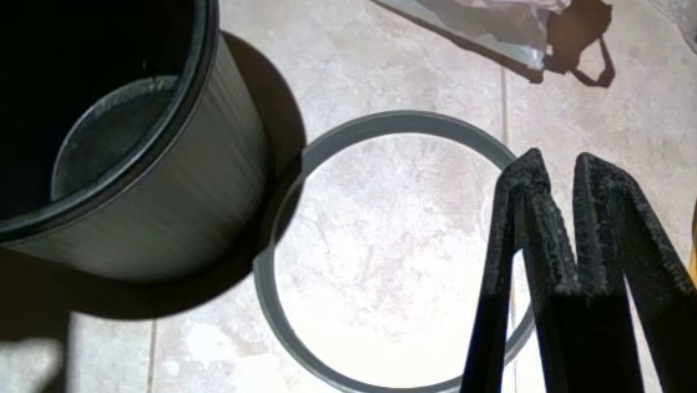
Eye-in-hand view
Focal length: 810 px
Q: Could you estimate how far the spot at pixel [262, 72] is from the camera (mm)? Tell me briefly.
A: Maybe 773 mm.
Q: What distance is the spot at pixel [606, 21] from the camera at (mm)? Tell me briefly.
A: Estimated at 738 mm.
Q: depth of the spot at pixel [115, 151]
In mm, please. Tell me briefly.
A: It's roughly 769 mm from the lens.
Q: Report the depth value at the spot at pixel [343, 388]. In mm, please. Tell me briefly.
A: It's 674 mm away.
Q: What depth would a depth sensor at the camera report for the spot at pixel [617, 90] (mm)? Tell me briefly.
A: Estimated at 717 mm.
